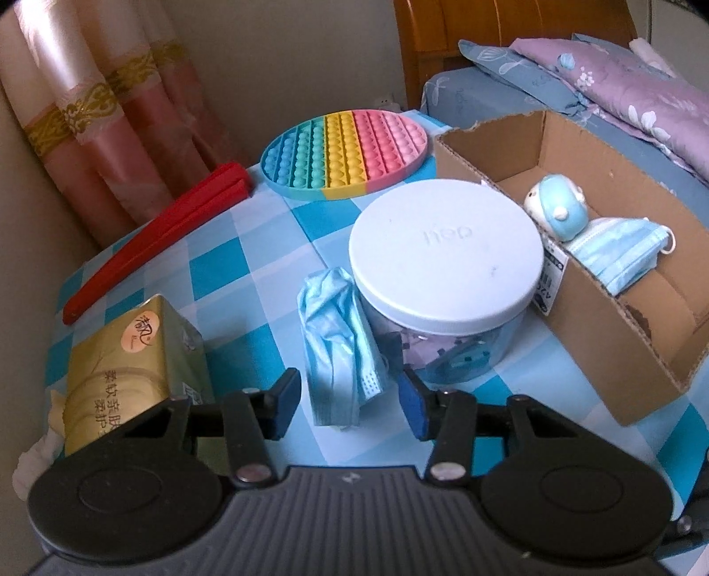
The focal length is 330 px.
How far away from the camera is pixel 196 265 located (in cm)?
28.8

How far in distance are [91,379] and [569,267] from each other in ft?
0.92

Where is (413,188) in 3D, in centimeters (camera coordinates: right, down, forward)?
(3.6, -6.2, 18.0)

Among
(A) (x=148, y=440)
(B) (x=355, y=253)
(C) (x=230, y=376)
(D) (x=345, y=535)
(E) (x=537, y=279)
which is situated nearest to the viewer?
(D) (x=345, y=535)

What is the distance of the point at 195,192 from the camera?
12.96 inches

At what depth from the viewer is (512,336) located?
0.17m

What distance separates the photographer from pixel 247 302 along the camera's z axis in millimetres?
248

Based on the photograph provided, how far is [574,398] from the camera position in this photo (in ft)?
0.52

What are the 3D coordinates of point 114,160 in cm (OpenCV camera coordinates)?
(-31.9, -18.3, 33.1)

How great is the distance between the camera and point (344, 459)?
0.17m

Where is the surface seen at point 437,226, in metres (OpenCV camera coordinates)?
(0.043, -0.035, 0.160)

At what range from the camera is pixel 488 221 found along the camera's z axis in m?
0.16

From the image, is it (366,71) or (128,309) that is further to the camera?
(366,71)

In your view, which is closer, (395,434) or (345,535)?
(345,535)

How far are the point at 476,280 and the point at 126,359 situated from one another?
0.622 ft

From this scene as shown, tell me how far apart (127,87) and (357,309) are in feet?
1.63

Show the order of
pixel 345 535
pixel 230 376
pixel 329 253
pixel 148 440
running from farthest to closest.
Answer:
pixel 329 253, pixel 230 376, pixel 148 440, pixel 345 535

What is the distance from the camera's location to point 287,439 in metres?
0.18

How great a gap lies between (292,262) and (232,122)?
0.88 meters

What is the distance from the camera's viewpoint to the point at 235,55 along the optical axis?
2.431 ft

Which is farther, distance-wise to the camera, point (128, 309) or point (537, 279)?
point (128, 309)

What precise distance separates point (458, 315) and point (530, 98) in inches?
34.29

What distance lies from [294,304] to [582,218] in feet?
0.70
